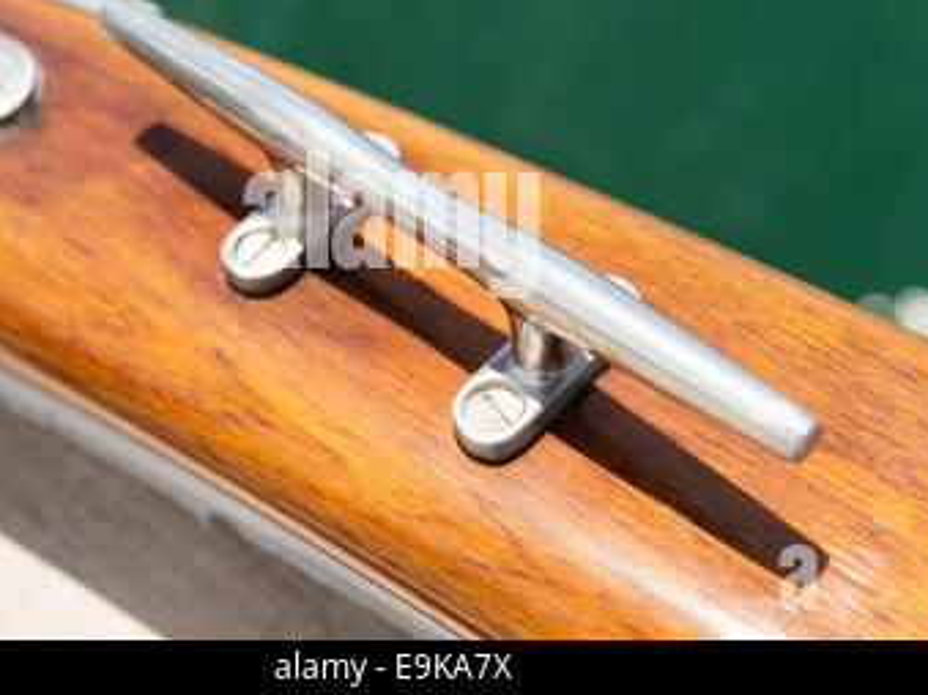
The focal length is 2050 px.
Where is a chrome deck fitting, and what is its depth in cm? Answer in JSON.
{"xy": [488, 250], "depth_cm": 53.4}
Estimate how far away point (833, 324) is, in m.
0.583
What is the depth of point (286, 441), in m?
0.584
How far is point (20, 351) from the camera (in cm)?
63.1
